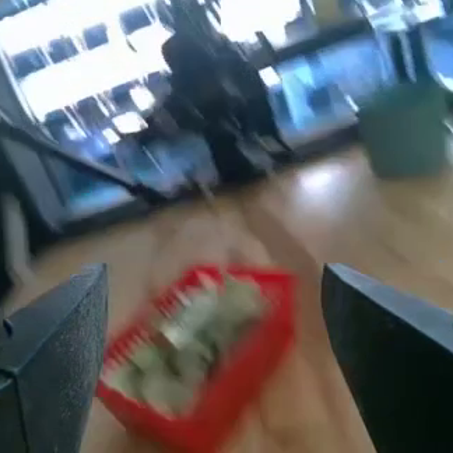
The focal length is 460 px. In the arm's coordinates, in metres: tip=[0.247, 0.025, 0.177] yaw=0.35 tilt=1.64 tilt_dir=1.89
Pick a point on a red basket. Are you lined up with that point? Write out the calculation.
Red basket: at (193, 432)
Spot straight below the gripper: below the picture
Gap right in the picture ≈ -0.057 m
Gap up in the picture ≈ 0.120 m
Picture right, in the arm's axes = (cos(yaw), sin(yaw)) = (cos(0.35), sin(0.35)) = (0.939, 0.343)
Picture up, in the arm's axes = (-sin(yaw), cos(yaw)) = (-0.343, 0.939)
Move = gap right × picture right + gap up × picture up = -0.057 × (0.939, 0.343) + 0.120 × (-0.343, 0.939) = (-0.095, 0.093) m
New position = tip + move = (0.247, 0.025) + (-0.095, 0.093) = (0.152, 0.118) m
Length of the move = √((-0.095)² + 0.093²) = 0.133 m
Lined up (within 0.02 m)? 0.133 ≥ 0.02, so no
